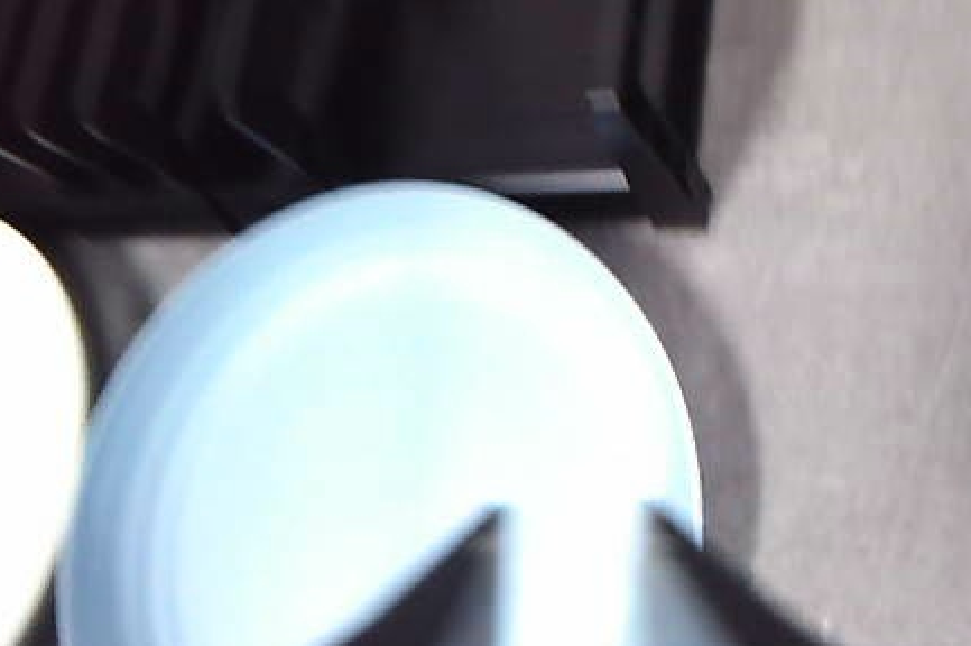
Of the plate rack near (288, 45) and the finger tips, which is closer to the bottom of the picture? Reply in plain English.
The finger tips are closer to the bottom edge than the plate rack near (288, 45).

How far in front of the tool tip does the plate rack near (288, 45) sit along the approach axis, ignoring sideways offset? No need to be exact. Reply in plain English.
The gripper's remaining advance to be level with the plate rack near (288, 45) is 8 inches.

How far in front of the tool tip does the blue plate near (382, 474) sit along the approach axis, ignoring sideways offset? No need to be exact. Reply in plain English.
The gripper's remaining advance to be level with the blue plate near (382, 474) is 6 inches.

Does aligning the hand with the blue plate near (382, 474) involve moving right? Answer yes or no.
no

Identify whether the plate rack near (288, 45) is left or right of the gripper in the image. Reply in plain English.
To center on the plate rack near (288, 45), the arm must translate left.

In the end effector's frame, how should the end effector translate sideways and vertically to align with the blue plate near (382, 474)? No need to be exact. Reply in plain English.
To line the gripper up with the blue plate near (382, 474) in its own frame, it should move 2 inches to the left and 3 inches down.

